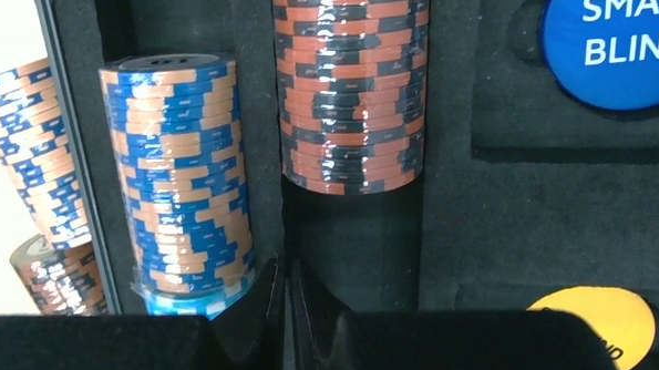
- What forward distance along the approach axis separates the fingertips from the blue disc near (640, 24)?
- 3.3 cm
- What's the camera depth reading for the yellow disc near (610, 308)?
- 16.0 cm
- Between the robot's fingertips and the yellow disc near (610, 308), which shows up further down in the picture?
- The yellow disc near (610, 308)
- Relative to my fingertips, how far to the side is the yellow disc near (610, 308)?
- Right: 10.8 cm
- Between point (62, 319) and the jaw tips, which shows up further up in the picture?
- The jaw tips
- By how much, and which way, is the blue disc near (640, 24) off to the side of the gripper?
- Right: 9.7 cm
